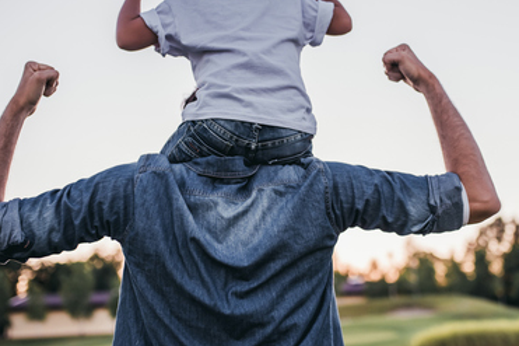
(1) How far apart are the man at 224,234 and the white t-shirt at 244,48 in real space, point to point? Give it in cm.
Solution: 34.0 cm
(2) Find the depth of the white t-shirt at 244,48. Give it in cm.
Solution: 162.0 cm
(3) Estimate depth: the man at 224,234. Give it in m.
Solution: 1.493 m
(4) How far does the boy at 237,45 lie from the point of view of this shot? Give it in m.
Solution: 1.621 m
